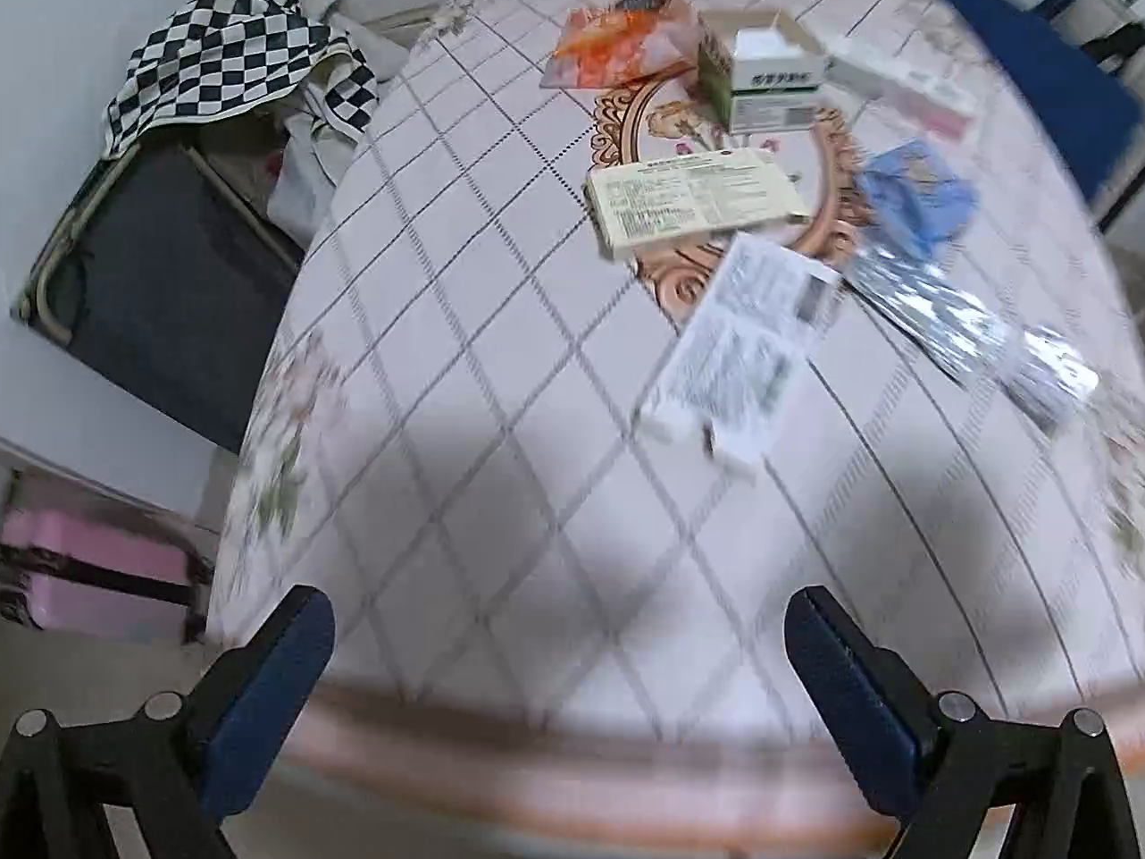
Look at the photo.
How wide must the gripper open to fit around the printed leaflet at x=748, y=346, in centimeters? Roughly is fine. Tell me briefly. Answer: In reality, the printed leaflet at x=748, y=346 is 6 centimeters wide.
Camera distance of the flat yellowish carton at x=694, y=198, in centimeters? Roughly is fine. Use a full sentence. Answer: The distance between the lens and the flat yellowish carton at x=694, y=198 is 34 centimeters.
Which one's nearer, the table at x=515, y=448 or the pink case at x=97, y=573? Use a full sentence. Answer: Between the table at x=515, y=448 and the pink case at x=97, y=573, the one more in the foreground is the table.
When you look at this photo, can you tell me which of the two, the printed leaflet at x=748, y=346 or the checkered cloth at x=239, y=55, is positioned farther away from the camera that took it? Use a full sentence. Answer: Seen from the camera, of the printed leaflet at x=748, y=346 and the checkered cloth at x=239, y=55 the further one is the checkered cloth.
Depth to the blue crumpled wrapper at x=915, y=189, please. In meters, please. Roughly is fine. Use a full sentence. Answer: The range from the camera to the blue crumpled wrapper at x=915, y=189 is 0.30 meters.
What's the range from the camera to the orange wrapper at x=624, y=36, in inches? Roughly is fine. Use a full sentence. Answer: In this image, the depth of the orange wrapper at x=624, y=36 is roughly 15 inches.
